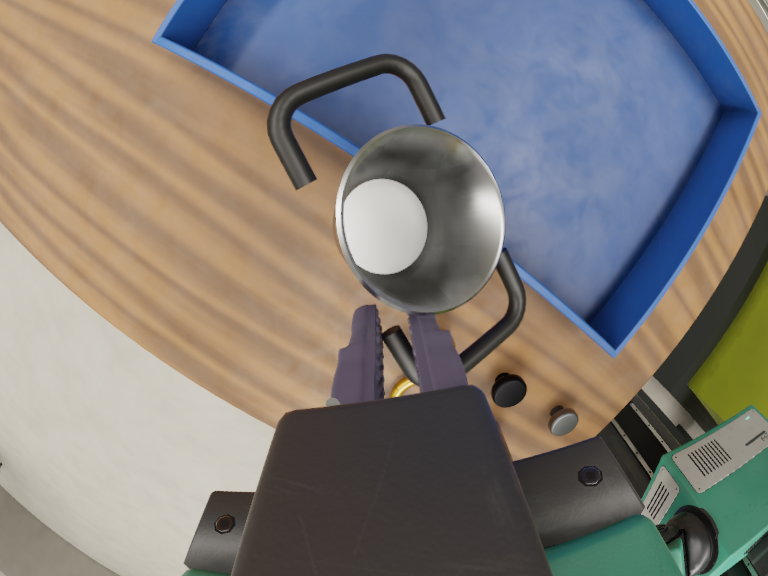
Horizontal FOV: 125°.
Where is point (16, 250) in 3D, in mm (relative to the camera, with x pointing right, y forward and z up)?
(-1887, 1091, 193)

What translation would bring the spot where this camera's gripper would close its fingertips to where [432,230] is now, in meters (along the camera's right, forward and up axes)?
(0.022, 0.025, 0.046)

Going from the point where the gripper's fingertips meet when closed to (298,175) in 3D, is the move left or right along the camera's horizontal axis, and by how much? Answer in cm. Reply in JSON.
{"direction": "left", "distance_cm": 3.8}

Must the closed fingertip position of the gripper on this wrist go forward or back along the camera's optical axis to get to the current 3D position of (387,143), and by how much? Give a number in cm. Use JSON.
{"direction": "back", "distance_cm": 3.1}

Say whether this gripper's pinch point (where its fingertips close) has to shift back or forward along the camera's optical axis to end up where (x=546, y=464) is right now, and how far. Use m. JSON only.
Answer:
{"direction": "back", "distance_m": 0.114}

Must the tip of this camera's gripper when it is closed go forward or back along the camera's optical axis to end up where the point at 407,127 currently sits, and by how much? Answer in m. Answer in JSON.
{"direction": "back", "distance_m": 0.037}

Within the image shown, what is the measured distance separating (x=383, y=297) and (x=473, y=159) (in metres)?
0.075

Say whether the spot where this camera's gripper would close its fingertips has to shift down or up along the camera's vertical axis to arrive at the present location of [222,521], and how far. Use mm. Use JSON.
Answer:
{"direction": "down", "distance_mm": 31}

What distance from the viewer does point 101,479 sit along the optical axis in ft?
5.562

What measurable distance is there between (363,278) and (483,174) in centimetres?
7.5

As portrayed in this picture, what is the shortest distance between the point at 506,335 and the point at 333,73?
147 mm

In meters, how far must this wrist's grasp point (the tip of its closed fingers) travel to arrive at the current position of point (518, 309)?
0.066

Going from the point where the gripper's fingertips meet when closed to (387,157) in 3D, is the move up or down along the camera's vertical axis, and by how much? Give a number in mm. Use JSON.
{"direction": "up", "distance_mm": 74}

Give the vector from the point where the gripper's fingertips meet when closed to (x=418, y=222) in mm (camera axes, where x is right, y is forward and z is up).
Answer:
(15, 26, 50)

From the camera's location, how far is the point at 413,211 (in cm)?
19.2

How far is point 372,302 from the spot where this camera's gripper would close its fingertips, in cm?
18.7

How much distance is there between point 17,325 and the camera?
1.246 meters

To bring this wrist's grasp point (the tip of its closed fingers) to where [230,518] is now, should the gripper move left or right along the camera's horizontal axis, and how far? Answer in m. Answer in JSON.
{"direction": "left", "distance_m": 0.034}

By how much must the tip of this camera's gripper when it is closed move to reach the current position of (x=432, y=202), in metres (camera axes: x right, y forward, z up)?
(0.022, 0.018, 0.060)

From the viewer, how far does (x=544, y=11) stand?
0.777 feet
